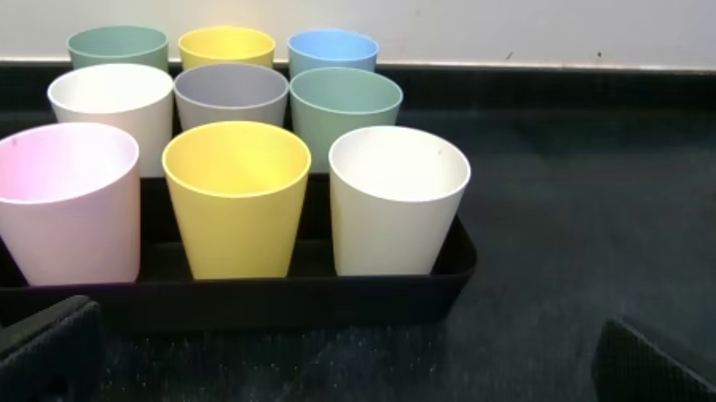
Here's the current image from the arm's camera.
If the robot shifts sideways to the camera's left, does it go away from or toward the yellow cup at <235, 161>? toward
Looking at a transparency of this image from the side where it reads correctly, is the black tray at <168, 303> to the right or left? left
